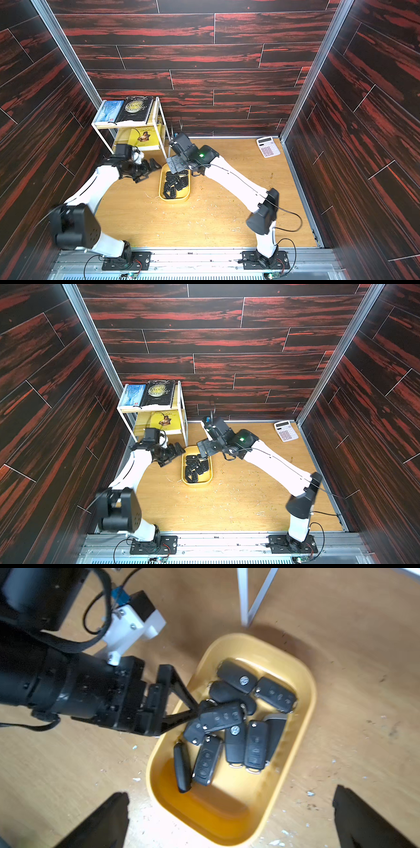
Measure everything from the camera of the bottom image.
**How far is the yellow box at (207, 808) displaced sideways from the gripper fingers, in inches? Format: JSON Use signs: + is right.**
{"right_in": -1.2}

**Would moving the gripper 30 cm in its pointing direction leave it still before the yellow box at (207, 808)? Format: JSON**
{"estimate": false}

